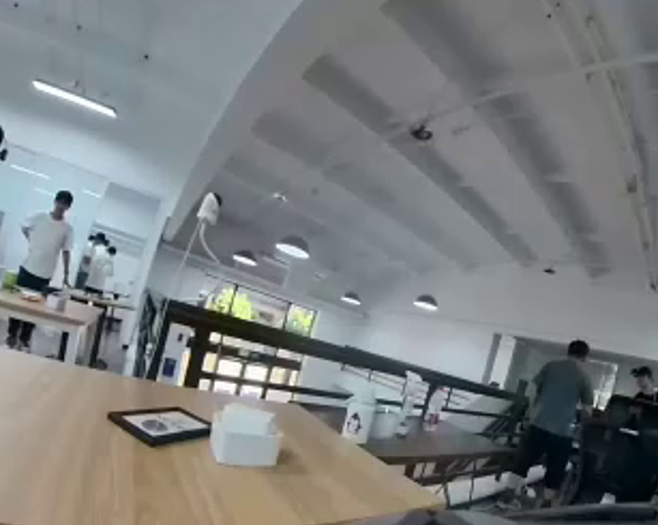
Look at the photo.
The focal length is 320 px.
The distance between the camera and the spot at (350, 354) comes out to 1.57 metres.
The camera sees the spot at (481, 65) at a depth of 2.61 metres.
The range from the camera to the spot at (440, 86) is 3.04 metres.
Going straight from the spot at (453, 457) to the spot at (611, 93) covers 2.70 metres.
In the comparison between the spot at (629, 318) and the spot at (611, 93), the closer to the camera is the spot at (611, 93).
